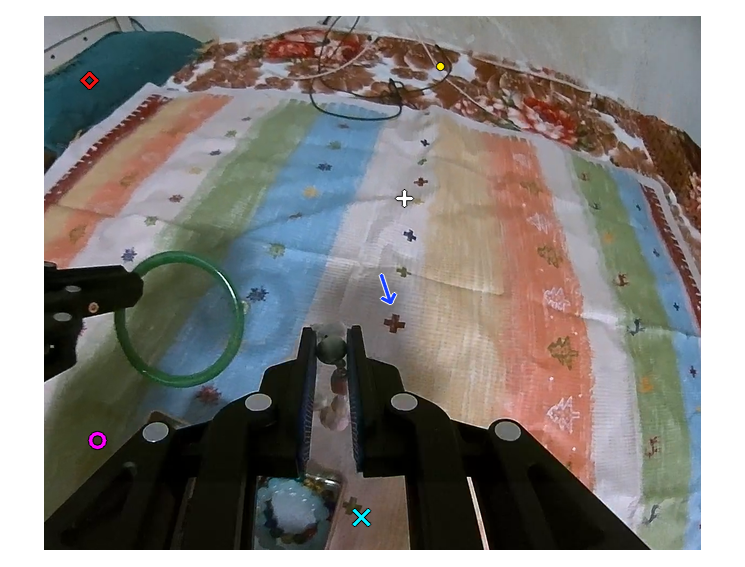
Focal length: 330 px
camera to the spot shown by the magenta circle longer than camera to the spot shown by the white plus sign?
no
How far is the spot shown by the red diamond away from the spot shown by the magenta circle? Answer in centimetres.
83.6
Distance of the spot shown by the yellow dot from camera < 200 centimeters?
yes
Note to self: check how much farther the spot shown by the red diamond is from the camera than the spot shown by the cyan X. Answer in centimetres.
26.5
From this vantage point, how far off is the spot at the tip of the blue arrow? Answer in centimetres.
33.5
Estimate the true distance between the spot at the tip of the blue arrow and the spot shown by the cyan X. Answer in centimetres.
20.5
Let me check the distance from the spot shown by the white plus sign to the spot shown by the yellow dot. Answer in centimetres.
50.4
